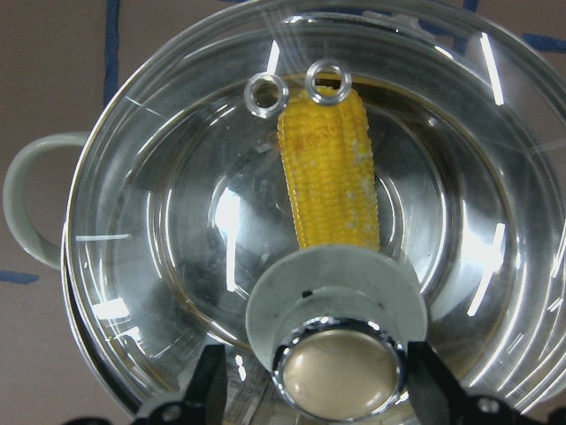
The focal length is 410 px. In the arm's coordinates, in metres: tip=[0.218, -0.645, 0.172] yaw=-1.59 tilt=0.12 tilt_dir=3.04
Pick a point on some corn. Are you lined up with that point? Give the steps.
Corn: pixel (325, 143)
Going straight down, the gripper lands at: (315, 360)
Offset right in the picture ≈ 0.009 m
Offset up in the picture ≈ 0.079 m
Picture right, in the arm's axes = (cos(yaw), sin(yaw)) = (cos(-1.59), sin(-1.59)) = (-0.019, -1.000)
Picture up, in the arm's axes = (-sin(yaw), cos(yaw)) = (1.000, -0.019)
Move = offset right · picture right + offset up · picture up = 0.009 · (-0.019, -1.000) + 0.079 · (1.000, -0.019) = (0.079, -0.011) m
Target = tip + move = (0.218, -0.645) + (0.079, -0.011) = (0.297, -0.656) m
Distance to move = √(0.079² + (-0.011)²) = 0.080 m
Lined up (within 0.02 m)? 0.080 ≥ 0.02, so no
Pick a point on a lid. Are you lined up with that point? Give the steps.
Lid: pixel (183, 212)
Going straight down, the gripper lands at: (315, 360)
Offset right in the picture ≈ -0.078 m
Offset up in the picture ≈ 0.035 m
Picture right, in the arm's axes = (cos(yaw), sin(yaw)) = (cos(-1.59), sin(-1.59)) = (-0.019, -1.000)
Picture up, in the arm's axes = (-sin(yaw), cos(yaw)) = (1.000, -0.019)
Move = offset right · picture right + offset up · picture up = -0.078 · (-0.019, -1.000) + 0.035 · (1.000, -0.019) = (0.036, 0.077) m
Target = tip + move = (0.218, -0.645) + (0.036, 0.077) = (0.254, -0.568) m
Distance to move = √(0.036² + 0.077²) = 0.085 m
Lined up (within 0.02 m)? 0.085 ≥ 0.02, so no
